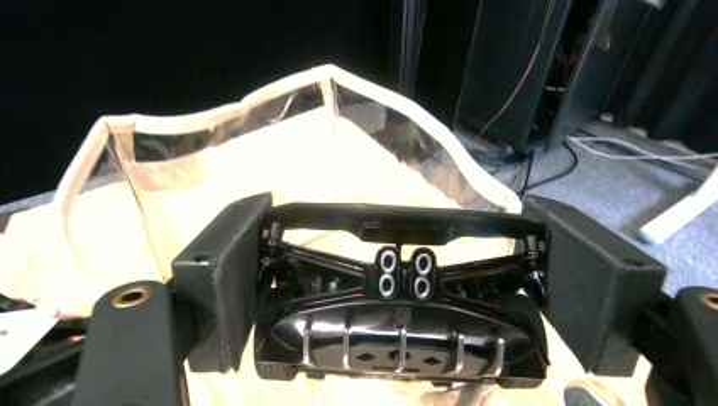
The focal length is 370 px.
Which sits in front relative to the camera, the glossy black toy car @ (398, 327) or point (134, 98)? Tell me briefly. Looks like the glossy black toy car @ (398, 327).
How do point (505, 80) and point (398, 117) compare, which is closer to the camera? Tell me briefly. Point (398, 117), it seems.
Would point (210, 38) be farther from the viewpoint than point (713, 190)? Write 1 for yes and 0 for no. 0
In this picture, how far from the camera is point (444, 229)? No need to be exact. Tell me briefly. Depth: 0.09 metres.
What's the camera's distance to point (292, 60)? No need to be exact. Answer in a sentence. The camera is 1.31 metres from point (292, 60).
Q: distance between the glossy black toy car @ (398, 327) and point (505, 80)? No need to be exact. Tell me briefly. Around 1.50 metres, point to point.
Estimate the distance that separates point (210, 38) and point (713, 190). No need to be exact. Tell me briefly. Around 1.80 metres, point to point.
